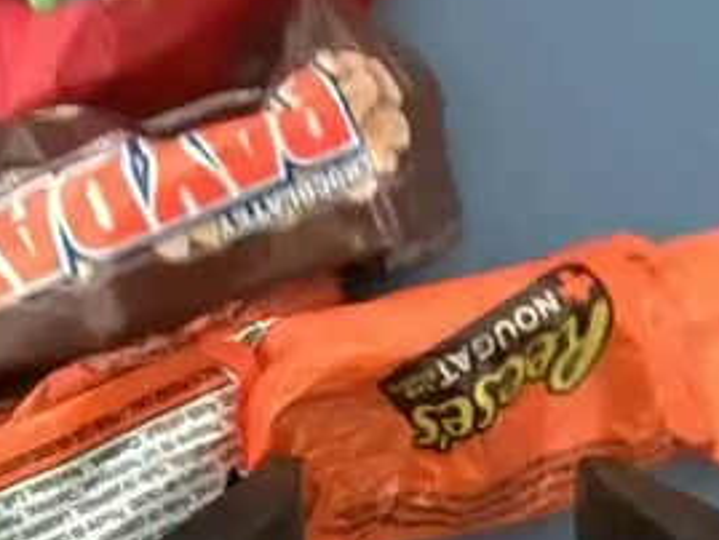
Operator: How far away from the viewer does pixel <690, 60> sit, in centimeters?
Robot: 14.0 centimeters.
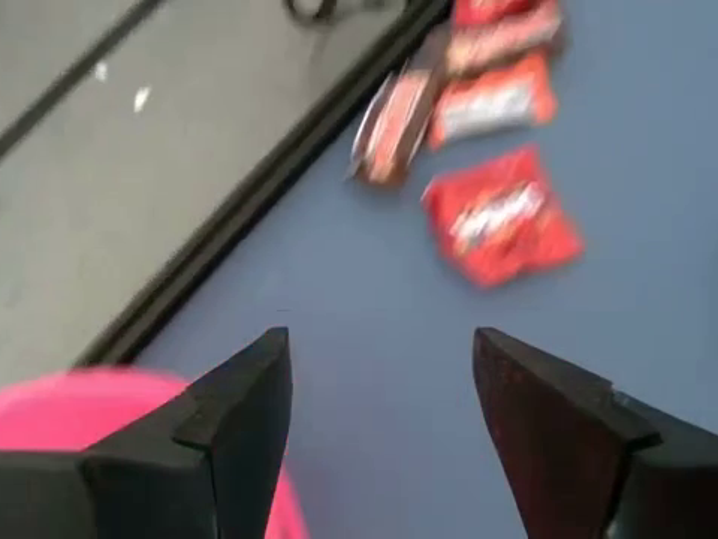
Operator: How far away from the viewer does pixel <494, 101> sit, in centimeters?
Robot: 30.7 centimeters.
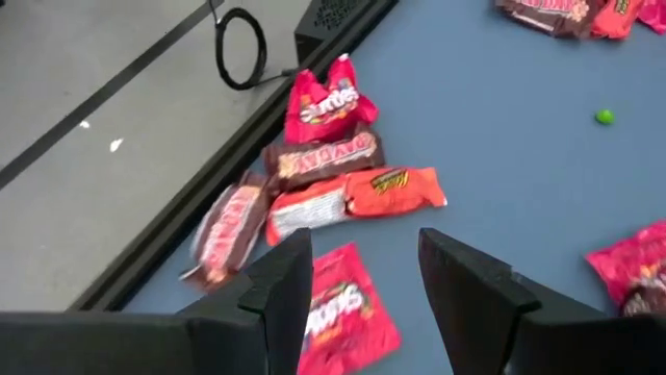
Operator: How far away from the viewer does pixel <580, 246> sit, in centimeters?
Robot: 24.5 centimeters.
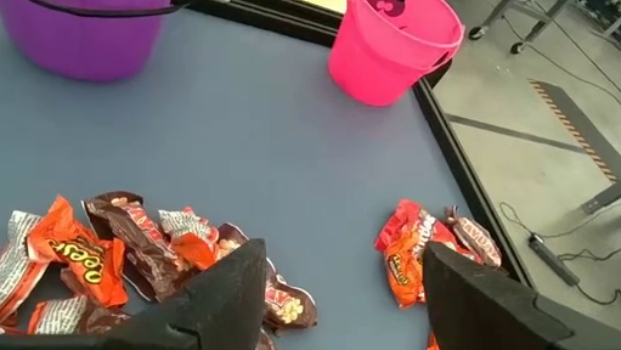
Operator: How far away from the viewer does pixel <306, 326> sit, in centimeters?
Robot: 27.9 centimeters.
